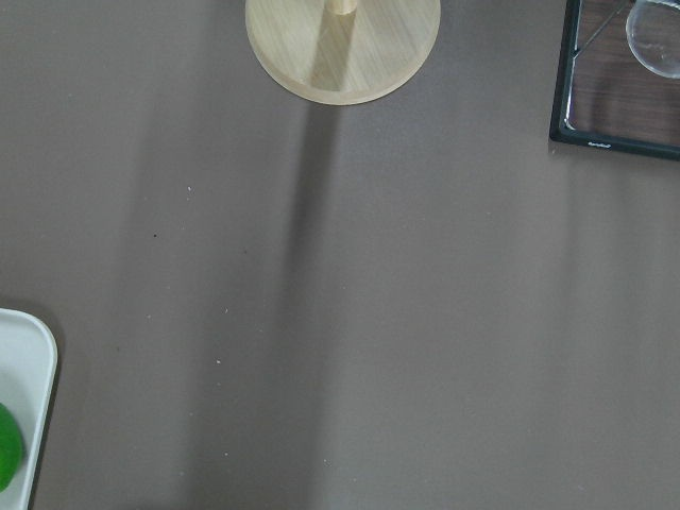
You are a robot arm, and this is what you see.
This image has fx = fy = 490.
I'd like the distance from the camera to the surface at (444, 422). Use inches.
The surface at (444, 422) sits about 13.6 in away.
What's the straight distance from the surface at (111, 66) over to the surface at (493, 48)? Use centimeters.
They're about 29.9 cm apart.
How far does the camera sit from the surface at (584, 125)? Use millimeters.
The depth is 362 mm.
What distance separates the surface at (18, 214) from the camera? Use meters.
It's roughly 0.376 m from the lens.
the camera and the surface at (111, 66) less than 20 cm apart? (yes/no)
no
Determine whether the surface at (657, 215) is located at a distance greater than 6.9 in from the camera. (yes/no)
yes
